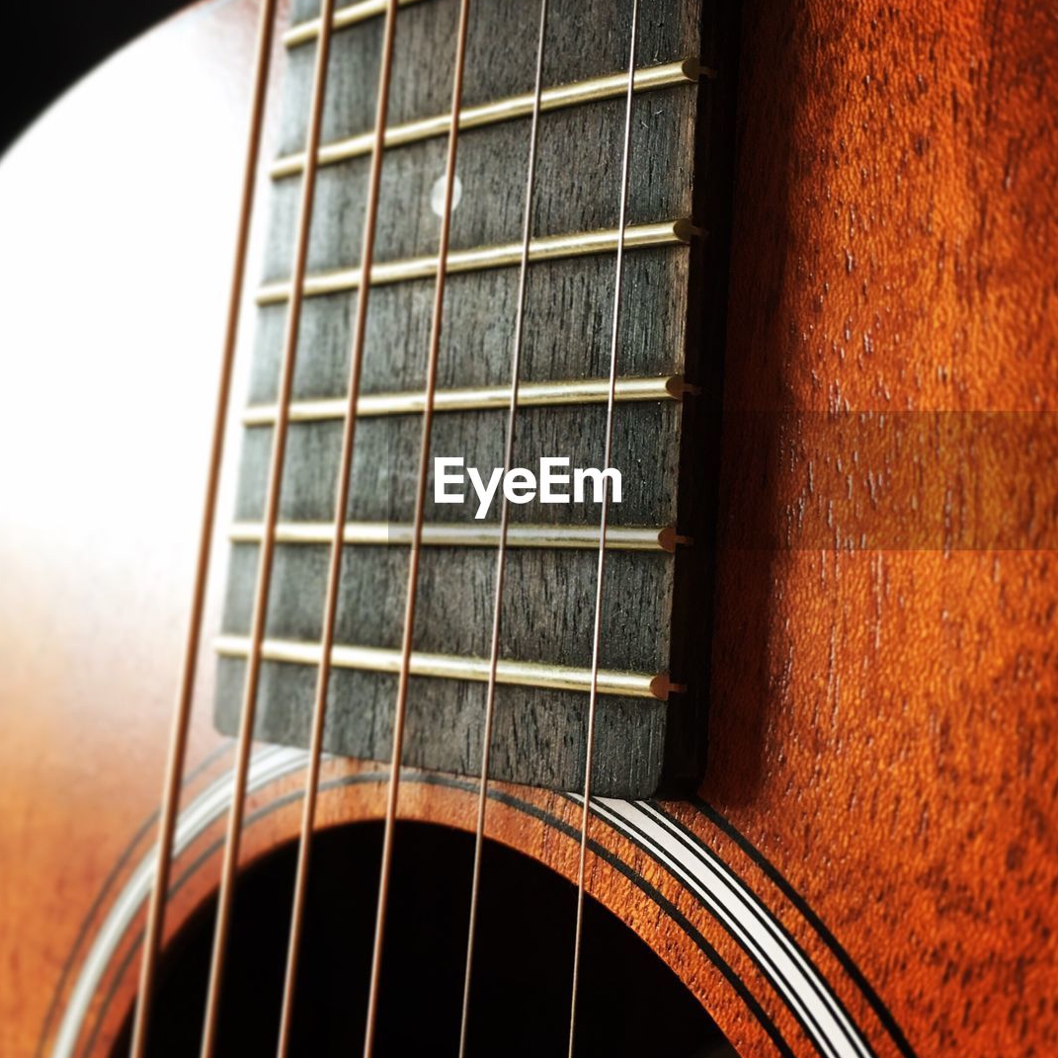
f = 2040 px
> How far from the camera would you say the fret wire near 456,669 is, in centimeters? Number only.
23.6
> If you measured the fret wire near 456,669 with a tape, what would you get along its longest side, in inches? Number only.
2.1
